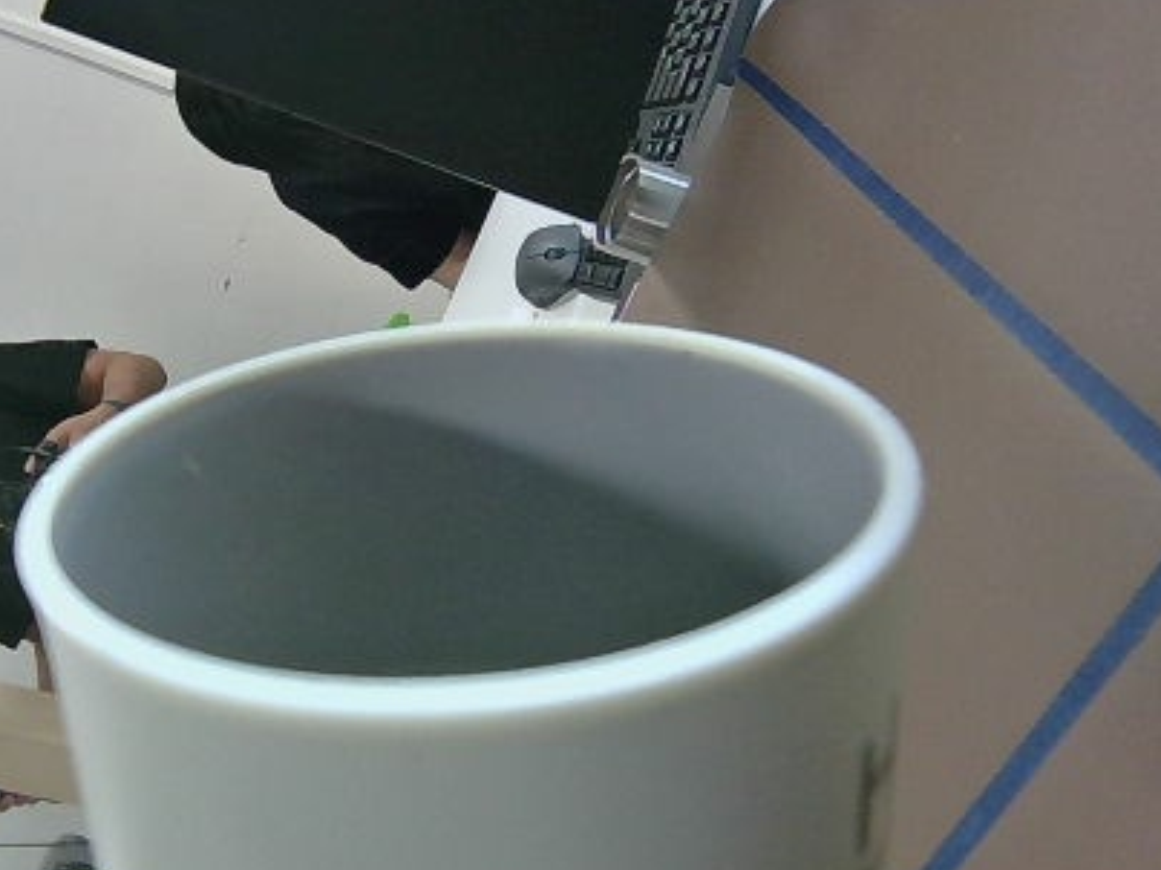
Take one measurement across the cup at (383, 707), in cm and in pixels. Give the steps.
Actual size ≈ 6.4 cm
Edges: (61, 707), (894, 707)
Size in the image = 894 − 61 = 833 px
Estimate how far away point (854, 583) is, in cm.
9.6
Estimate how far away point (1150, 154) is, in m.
0.40
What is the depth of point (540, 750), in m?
0.08
